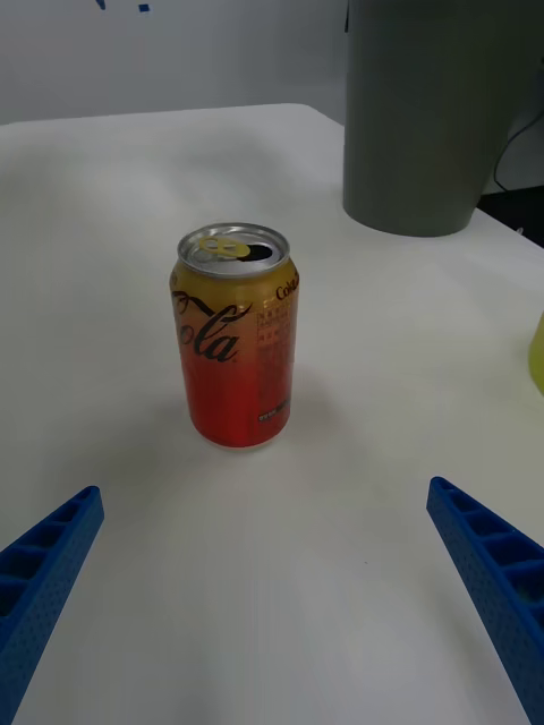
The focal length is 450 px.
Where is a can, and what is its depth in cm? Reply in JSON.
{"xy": [235, 306], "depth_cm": 20.0}
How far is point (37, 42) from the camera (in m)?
1.297
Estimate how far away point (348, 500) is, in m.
0.249
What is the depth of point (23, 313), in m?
0.369
